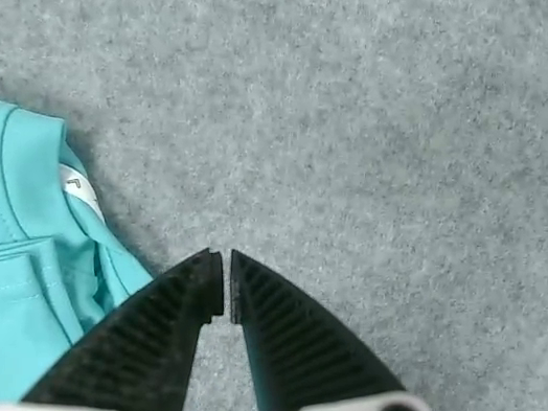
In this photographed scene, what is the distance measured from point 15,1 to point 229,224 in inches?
4.89

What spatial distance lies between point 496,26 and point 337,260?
127 millimetres

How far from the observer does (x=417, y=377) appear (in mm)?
242

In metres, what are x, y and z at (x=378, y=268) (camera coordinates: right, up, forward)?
(0.049, -0.030, 0.228)

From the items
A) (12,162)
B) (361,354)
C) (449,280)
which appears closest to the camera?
(361,354)

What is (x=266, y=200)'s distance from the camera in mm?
213

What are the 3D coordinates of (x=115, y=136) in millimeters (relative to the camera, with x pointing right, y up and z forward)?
(-67, 29, 197)

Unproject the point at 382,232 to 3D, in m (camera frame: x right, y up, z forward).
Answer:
(0.050, -0.013, 0.225)

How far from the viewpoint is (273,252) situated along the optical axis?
0.218 metres

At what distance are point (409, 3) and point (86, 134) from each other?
0.489 ft

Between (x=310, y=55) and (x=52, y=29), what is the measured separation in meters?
0.106

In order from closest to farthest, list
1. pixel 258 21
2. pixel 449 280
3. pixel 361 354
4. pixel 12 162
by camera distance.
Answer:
pixel 361 354
pixel 12 162
pixel 258 21
pixel 449 280

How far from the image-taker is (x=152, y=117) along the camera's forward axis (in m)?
0.198

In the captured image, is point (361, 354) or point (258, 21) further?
point (258, 21)

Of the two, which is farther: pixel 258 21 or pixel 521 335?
pixel 521 335

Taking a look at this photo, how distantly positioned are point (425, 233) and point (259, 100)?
0.100m

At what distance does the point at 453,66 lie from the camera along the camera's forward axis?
0.713ft

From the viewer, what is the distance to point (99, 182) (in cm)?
19.9

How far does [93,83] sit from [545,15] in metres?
0.202

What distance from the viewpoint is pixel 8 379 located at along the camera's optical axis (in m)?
0.178

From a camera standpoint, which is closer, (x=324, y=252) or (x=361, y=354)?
(x=361, y=354)

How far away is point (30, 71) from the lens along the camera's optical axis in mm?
187

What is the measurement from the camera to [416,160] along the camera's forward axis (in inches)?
8.75
